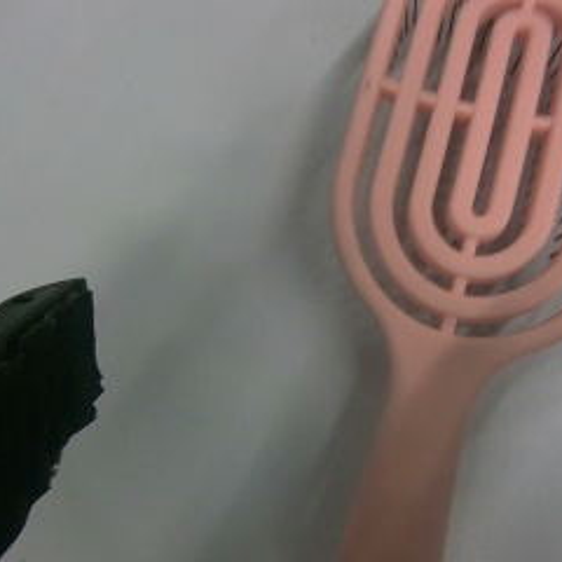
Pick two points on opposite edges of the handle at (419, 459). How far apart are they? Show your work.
Actual span ~ 2.0 cm
Edges: (372, 447), (456, 470)
Span in the image = sqrt((456 - 372)**2 + (470 - 447)**2) = 87 px
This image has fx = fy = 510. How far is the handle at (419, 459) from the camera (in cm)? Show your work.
Depth = focal length * actual span / span in the image = 510 * 2.0 / 87 = 11.7 cm
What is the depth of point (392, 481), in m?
0.12
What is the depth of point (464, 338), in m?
0.12
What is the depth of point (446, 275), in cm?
12.3
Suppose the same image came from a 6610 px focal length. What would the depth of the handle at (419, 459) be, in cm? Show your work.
Depth = focal length * actual span / span in the image = 6610 * 2.0 / 87 = 152.0 cm
